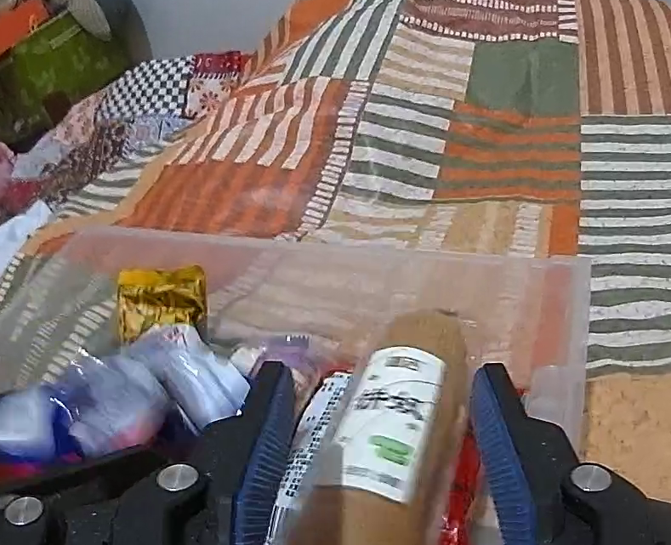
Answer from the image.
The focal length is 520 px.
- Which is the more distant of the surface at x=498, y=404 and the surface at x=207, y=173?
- the surface at x=207, y=173
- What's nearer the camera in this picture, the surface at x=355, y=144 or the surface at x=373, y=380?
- the surface at x=373, y=380
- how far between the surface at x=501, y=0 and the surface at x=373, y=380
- 53.3 cm
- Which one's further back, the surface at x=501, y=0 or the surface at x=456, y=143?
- the surface at x=501, y=0
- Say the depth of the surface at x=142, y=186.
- 49.0 cm
